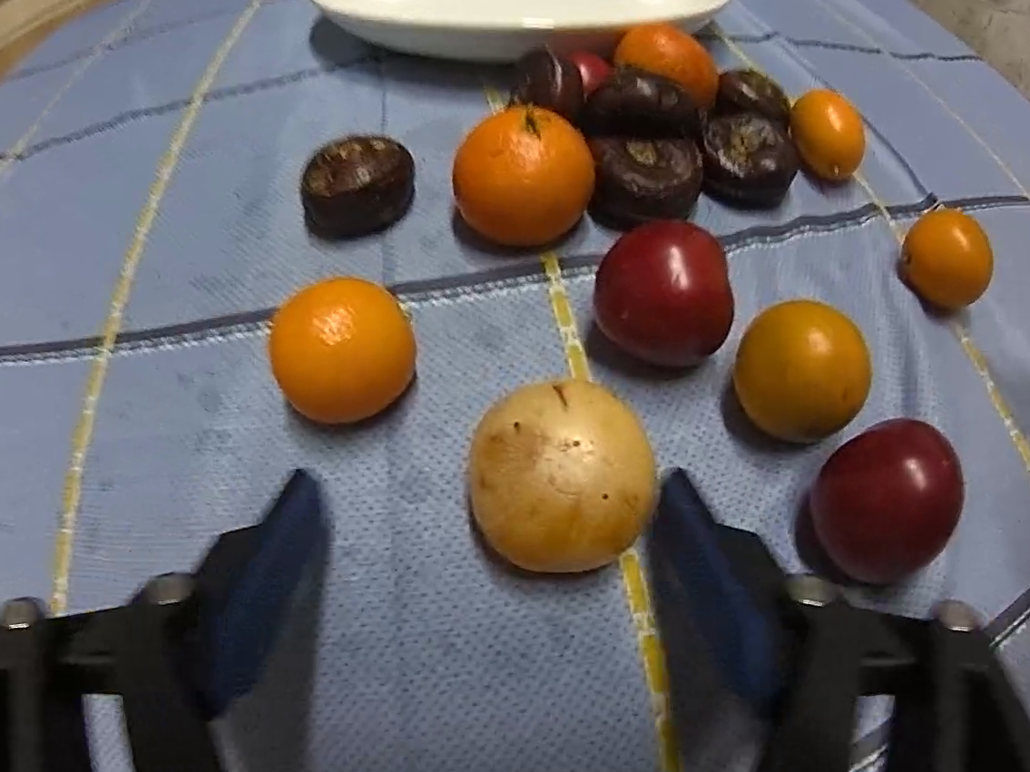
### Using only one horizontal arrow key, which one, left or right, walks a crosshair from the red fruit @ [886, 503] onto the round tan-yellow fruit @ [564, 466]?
left

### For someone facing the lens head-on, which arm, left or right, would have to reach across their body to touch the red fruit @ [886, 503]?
right

